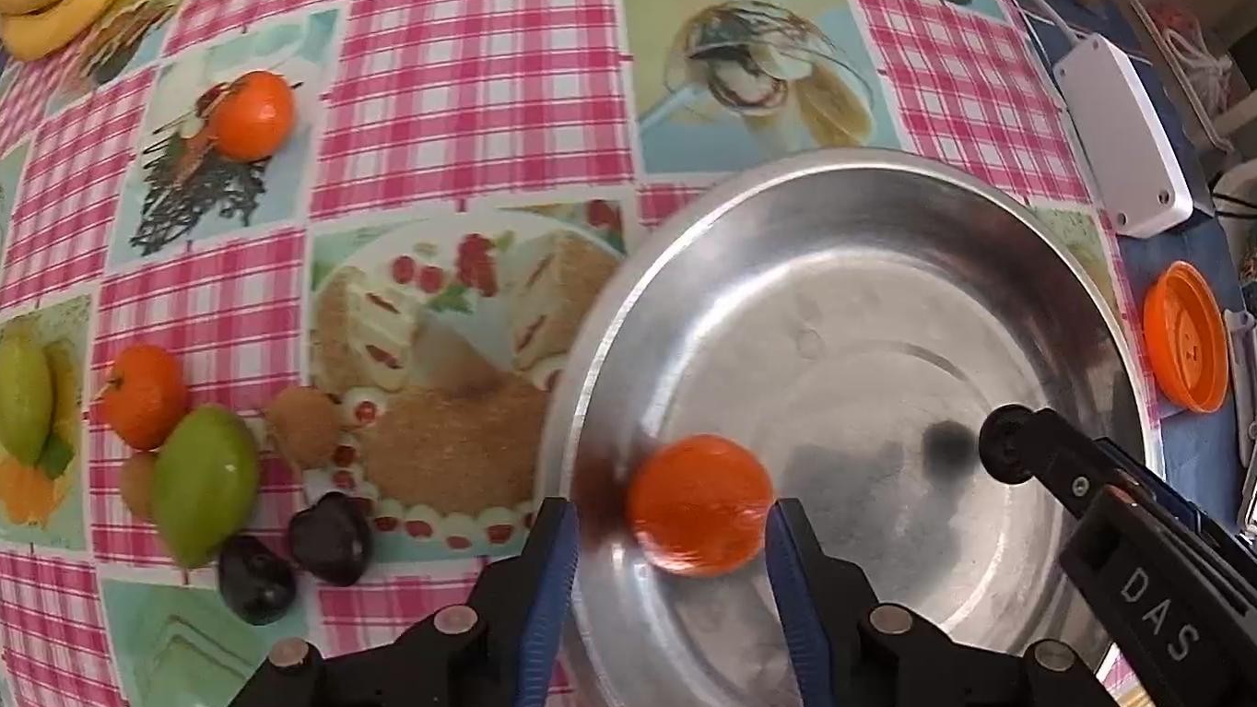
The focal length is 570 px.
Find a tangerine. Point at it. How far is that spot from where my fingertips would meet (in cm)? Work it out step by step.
Where the fingertips would meet: at (666, 517), depth ≈ 13.1 cm
Tangerine: at (703, 495), depth ≈ 14.1 cm
Ahead = object depth − fingertip depth = 14.1 − 13.1 = 1.0 cm
Right of the fingertips ≈ 0.9 cm
Down from the fingertips ≈ -0.3 cm
Total distance = √(ahead² + right² + down²) = √(1.0² + 0.9² + (-0.3)²) = 1.4 cm
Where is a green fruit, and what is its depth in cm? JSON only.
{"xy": [206, 475], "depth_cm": 12.3}
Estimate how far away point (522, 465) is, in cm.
16.8
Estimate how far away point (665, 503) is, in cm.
14.1
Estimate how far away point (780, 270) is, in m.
0.187
